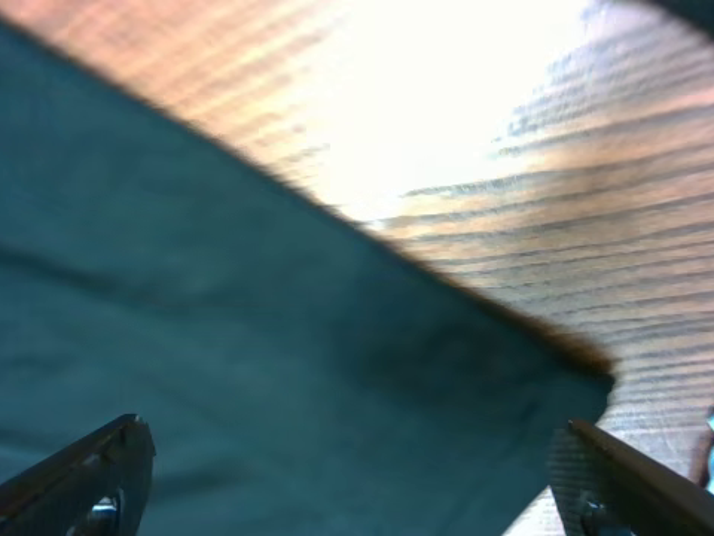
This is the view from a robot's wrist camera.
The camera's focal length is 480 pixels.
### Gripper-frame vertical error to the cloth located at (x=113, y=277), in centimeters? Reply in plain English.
The up/down offset of the cloth located at (x=113, y=277) from the tool axis, in the tool frame, is 3.3 centimetres down.

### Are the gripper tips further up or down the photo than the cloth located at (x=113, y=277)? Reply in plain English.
In the photo, the gripper tips appear further down.

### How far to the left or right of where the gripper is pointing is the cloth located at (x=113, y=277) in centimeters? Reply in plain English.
Relative to the jaws, the side-to-side position of the cloth located at (x=113, y=277) is 11.8 centimetres left.

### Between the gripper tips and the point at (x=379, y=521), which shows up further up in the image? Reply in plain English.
The gripper tips are further up in the image.

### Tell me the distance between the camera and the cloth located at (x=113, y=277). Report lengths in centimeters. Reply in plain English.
In camera coordinates, the cloth located at (x=113, y=277) has a depth of 23.8 centimetres.

